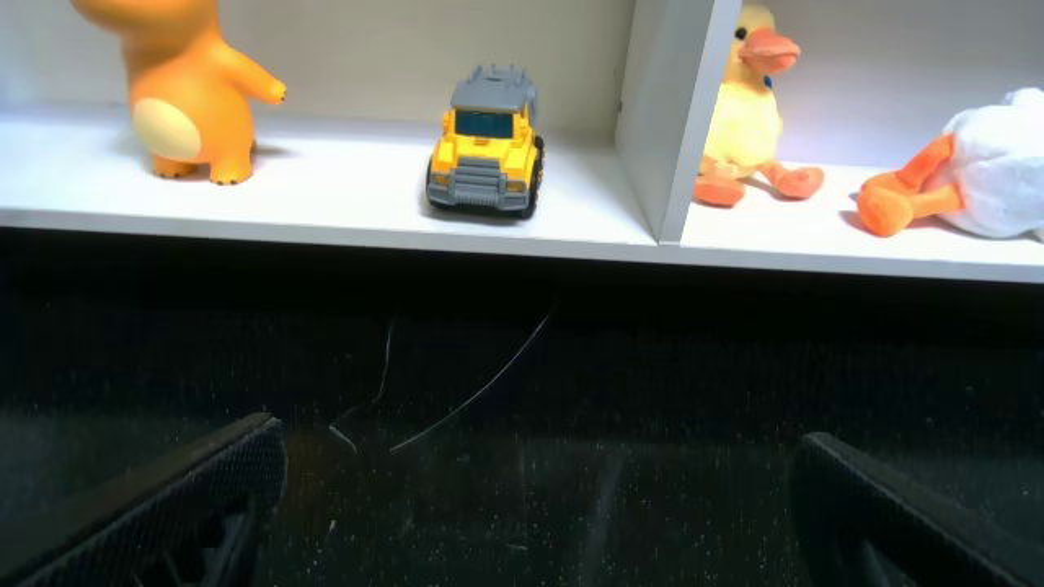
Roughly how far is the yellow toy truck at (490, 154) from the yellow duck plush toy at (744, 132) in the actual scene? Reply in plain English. About 17.6 cm apart.
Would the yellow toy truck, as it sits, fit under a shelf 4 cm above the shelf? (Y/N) N
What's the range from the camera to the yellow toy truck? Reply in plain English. About 28.1 cm.
